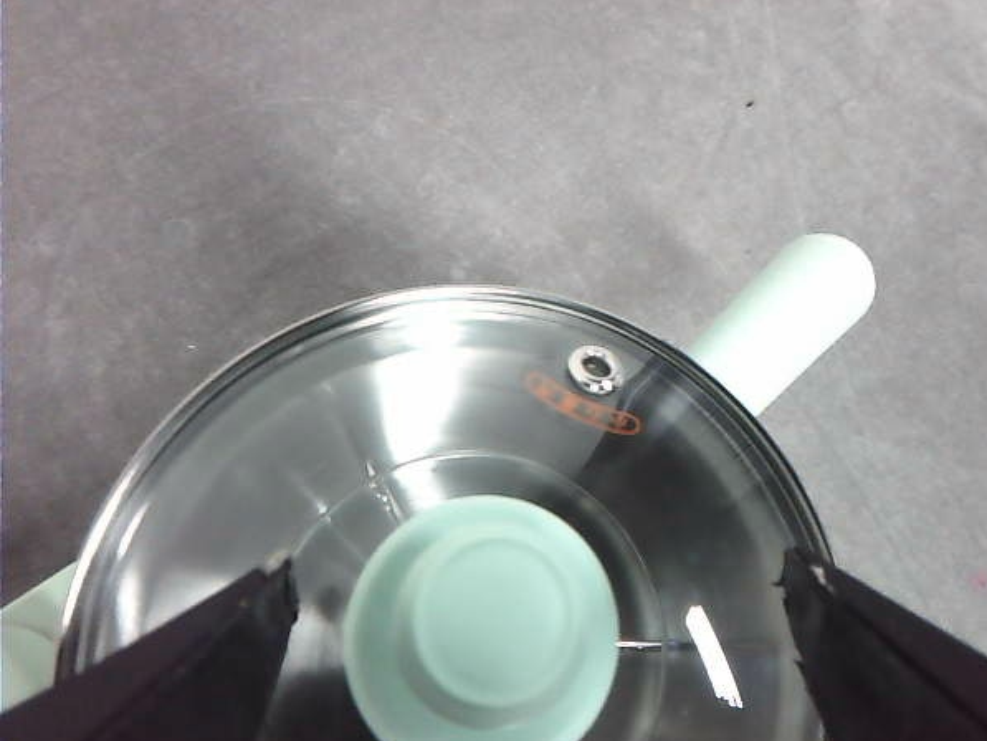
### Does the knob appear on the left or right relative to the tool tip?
Going by the photo, left.

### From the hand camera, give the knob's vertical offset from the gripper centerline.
0.9 cm down relative to the gripper axis.

